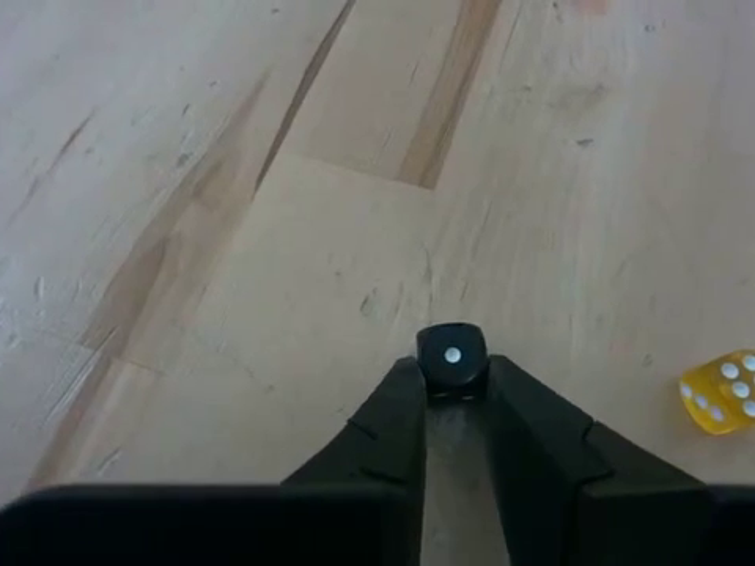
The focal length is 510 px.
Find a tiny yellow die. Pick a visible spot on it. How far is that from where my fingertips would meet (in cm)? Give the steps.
Where the fingertips would meet: pixel (457, 376), depth ≈ 11.0 cm
Tiny yellow die: pixel (732, 390), depth ≈ 9.8 cm
Forward = object depth - fingertip depth = 9.8 - 11.0 = -1.2 cm
Right of the fingertips ≈ 5.2 cm
Down from the fingertips ≈ 0.1 cm
Straight-line distance = √(forward² + right² + down²) = √((-1.2)² + 5.2² + 0.1²) = 5.3 cm
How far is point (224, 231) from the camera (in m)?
0.127
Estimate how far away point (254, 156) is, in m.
0.135
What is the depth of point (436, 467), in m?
0.106
